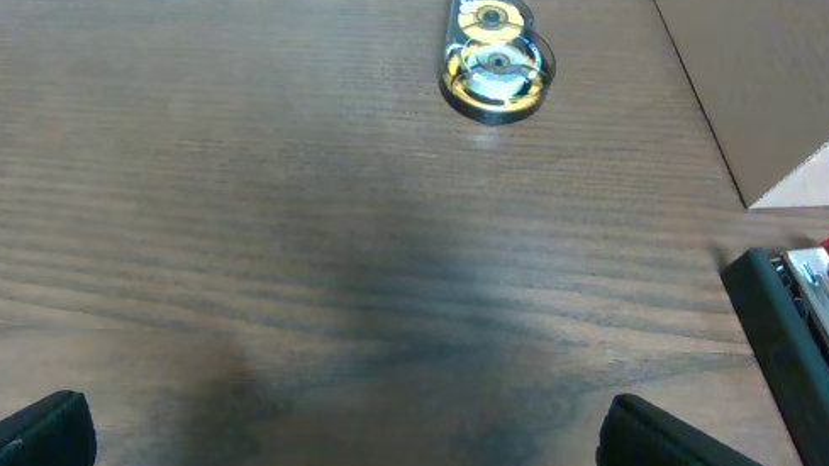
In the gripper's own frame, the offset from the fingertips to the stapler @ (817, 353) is 14.4 cm to the right, 3.4 cm down and 6.1 cm forward.
